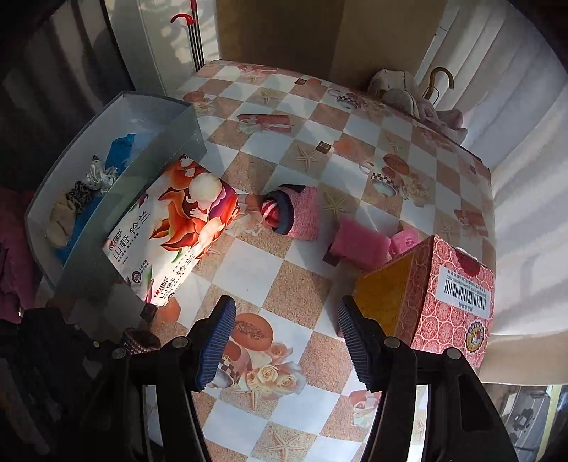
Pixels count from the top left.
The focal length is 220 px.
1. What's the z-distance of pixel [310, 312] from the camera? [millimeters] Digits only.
245
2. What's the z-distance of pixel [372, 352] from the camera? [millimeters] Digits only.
72
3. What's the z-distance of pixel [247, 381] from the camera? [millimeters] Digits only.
213
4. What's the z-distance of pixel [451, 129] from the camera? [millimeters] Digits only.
410
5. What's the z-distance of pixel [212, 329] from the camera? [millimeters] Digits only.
86
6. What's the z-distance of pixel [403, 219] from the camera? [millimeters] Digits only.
295
